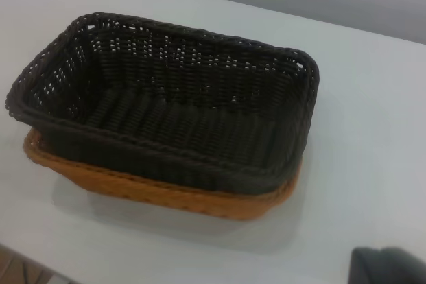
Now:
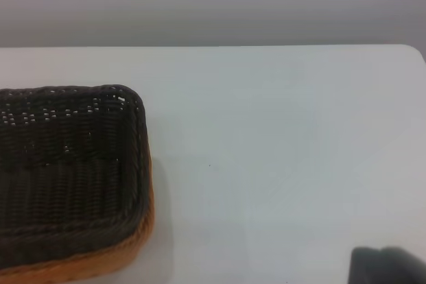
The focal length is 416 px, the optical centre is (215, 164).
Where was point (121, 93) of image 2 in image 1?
[300, 59]
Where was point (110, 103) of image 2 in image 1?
[287, 66]
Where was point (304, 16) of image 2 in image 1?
out of view
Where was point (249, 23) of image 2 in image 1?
out of view
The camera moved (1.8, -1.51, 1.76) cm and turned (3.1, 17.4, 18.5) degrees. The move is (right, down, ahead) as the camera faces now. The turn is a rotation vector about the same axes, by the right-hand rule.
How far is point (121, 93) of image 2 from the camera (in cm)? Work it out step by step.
In image 1: (300, 59)
Lens distortion: small
With the camera's turn undone = (300, 59) rotated by (-3.1, -17.4, -18.5) degrees = (141, 82)
Parallax in x = 141 - 121 = 20 px
Pixels from centre = 141 - 215 = -74 px
Depth = (focal length × move right - pixels from centre × move ahead) / parallax = (416 × 1.8 - (-74) × 1.76) / 20 = (748.8 - (-130.24)) / 20 = 879.04 / 20 = 44.0 cm
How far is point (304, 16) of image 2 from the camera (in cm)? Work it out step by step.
In image 1: out of view, so can't triangulate
Estimated depth ≈ 71.1 cm
